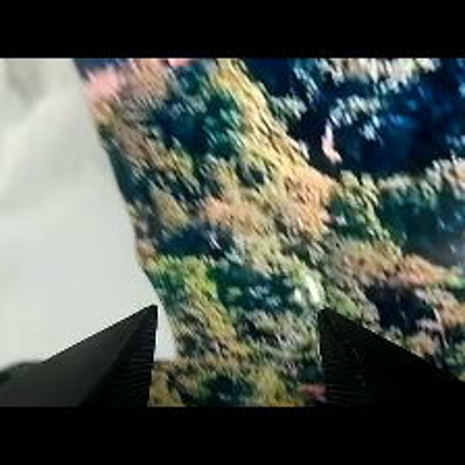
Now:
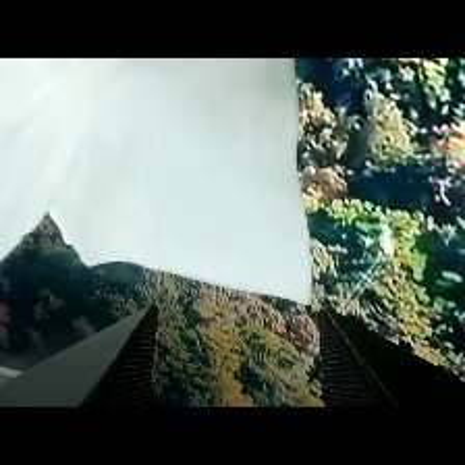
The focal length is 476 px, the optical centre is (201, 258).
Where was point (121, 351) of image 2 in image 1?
on the gripper
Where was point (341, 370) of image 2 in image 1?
on the gripper
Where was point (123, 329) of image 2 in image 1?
on the gripper
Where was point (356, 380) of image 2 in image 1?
on the gripper
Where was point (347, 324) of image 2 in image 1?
on the gripper
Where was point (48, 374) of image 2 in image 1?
on the gripper
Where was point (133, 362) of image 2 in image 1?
on the gripper
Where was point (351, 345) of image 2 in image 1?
on the gripper
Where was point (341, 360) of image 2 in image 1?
on the gripper
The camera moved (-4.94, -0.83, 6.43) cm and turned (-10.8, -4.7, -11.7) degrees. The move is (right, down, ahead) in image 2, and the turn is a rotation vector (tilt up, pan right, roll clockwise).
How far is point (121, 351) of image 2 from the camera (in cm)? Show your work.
Same point in image 1: it moves with the camera, so can't triangulate
Depth by eye ≈ 14.0 cm
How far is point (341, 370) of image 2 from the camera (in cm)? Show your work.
Same point in image 1: it moves with the camera, so can't triangulate
Depth by eye ≈ 15.9 cm
